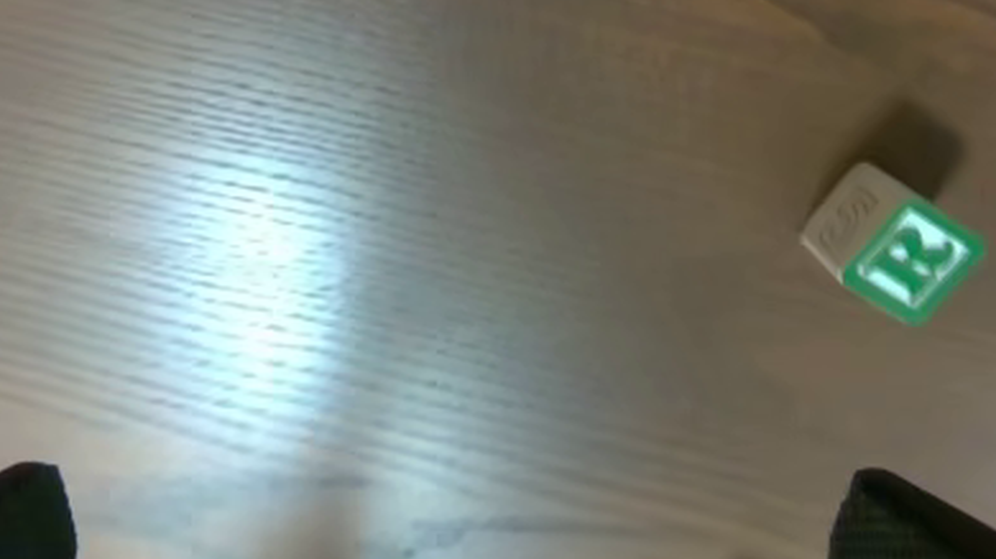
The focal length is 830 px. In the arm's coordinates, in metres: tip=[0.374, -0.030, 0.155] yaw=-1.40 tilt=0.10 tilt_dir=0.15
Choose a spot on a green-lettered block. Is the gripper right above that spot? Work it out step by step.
Green-lettered block: pixel (892, 248)
Spot straight below the gripper: (439, 139)
Gap right in the picture ≈ 0.125 m
Gap up in the picture ≈ -0.021 m
Picture right, in the arm's axes = (cos(yaw), sin(yaw)) = (cos(-1.40), sin(-1.40)) = (0.170, -0.985)
Picture up, in the arm's axes = (-sin(yaw), cos(yaw)) = (0.985, 0.170)
Move = gap right * picture right + gap up * picture up = 0.125 * (0.170, -0.985) + (-0.021) * (0.985, 0.170) = (0.001, -0.127) m
Goal = tip + move = (0.374, -0.030) + (0.001, -0.127) = (0.375, -0.157) m
Distance to move = sqrt(0.001^2 + (-0.127)^2) = 0.127 m
Lined up (within 0.02 m)? 0.127 >= 0.02, so no
